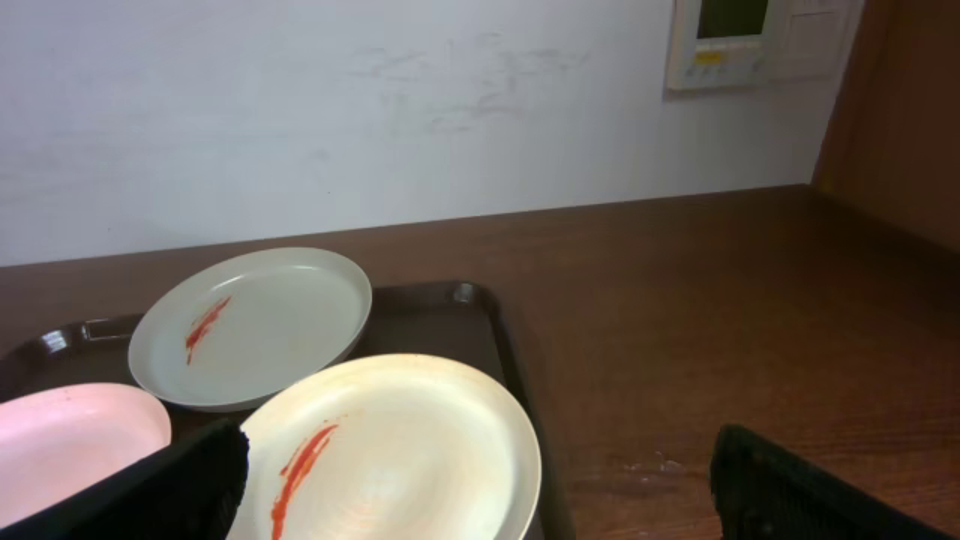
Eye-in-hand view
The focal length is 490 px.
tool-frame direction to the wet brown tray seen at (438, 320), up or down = Down.
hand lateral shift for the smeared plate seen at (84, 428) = Left: 27 cm.
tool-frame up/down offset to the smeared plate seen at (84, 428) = Down: 17 cm.
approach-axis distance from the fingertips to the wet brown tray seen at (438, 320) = 31 cm.
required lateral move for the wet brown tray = Left.
